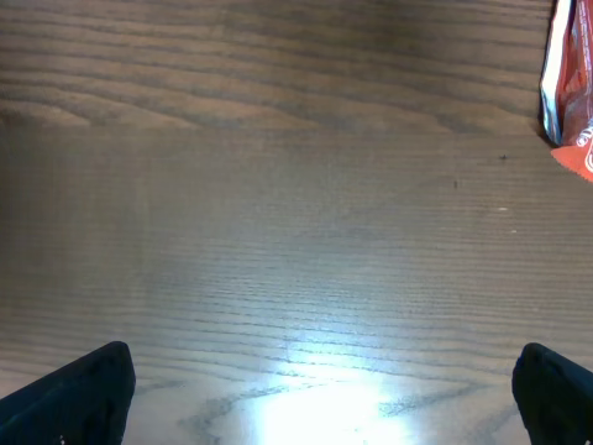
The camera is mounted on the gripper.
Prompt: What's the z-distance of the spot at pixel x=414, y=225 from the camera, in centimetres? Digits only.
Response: 28

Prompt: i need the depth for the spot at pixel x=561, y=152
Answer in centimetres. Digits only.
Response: 26

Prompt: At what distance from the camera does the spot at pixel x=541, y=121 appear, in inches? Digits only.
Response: 11

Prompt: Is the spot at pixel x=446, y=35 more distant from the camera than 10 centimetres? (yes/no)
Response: Yes.

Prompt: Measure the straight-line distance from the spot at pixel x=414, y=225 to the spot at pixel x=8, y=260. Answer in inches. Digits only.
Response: 11

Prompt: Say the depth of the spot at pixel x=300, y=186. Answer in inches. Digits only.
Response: 11

